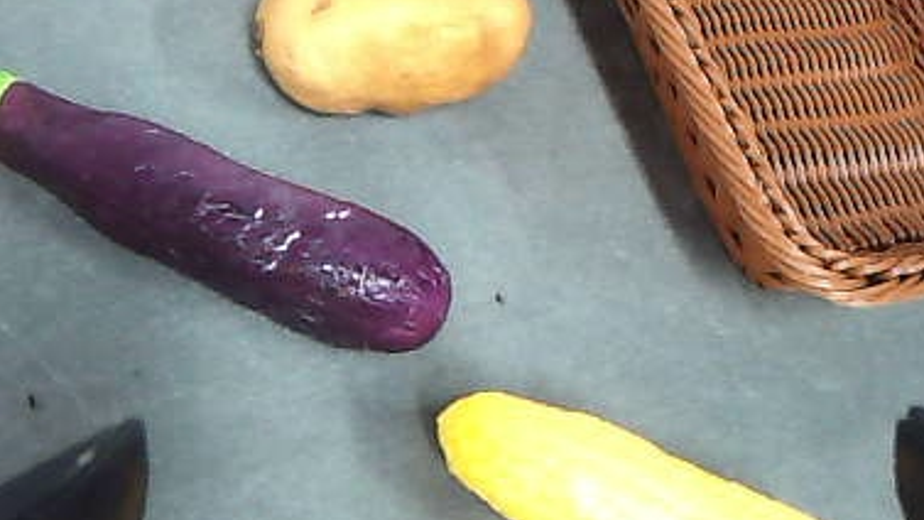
If you want to line up with the eggplant near (202, 209), is it a left or a right move? Answer in a sentence.
From the hand's current position, the eggplant near (202, 209) is to the left.

How deep is the eggplant near (202, 209) relative to the fingertips, in the gripper's pointing direction? In millimetres, please. Answer in a sentence.
For the fingertips to be even with the eggplant near (202, 209), the arm must advance 190 millimeters.

